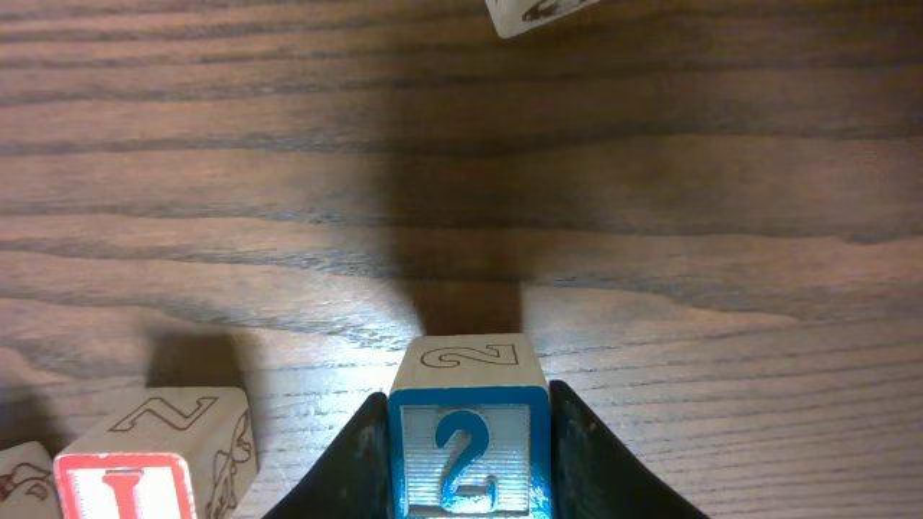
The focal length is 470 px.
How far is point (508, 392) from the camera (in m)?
0.08
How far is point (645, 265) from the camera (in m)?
0.12
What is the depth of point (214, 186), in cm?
11.9
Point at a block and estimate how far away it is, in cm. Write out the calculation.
Location: (469, 408)
Opposite edges: (390, 428), (550, 425)
Apparent size = sqrt((550 - 390)**2 + (428 - 425)**2) = 160 px
Real size ~ 2.8 cm
Distance = focal length * real size / apparent size = 470 * 2.8 / 160 = 8.2 cm
